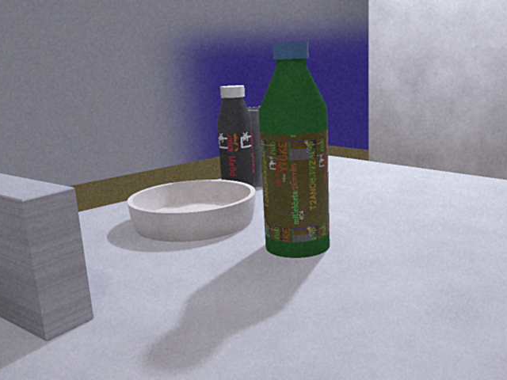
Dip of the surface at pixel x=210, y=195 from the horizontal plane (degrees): 80
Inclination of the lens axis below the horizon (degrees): 14
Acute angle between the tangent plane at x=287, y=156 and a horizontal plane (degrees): 90
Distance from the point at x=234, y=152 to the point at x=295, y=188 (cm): 22.3
